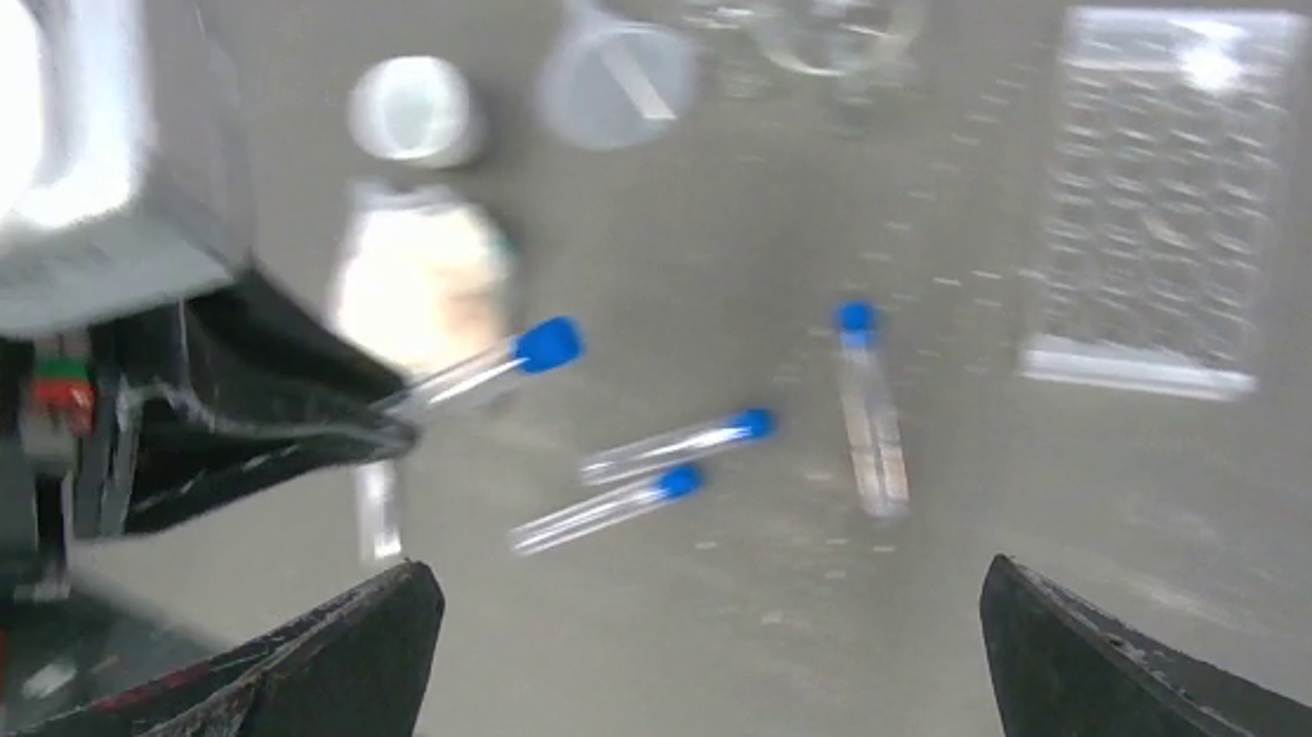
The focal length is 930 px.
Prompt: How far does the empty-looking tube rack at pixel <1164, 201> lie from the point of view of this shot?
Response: 14.1 inches

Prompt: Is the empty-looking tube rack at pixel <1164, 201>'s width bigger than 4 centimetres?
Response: yes

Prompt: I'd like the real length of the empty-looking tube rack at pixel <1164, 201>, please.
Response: 5.9 inches

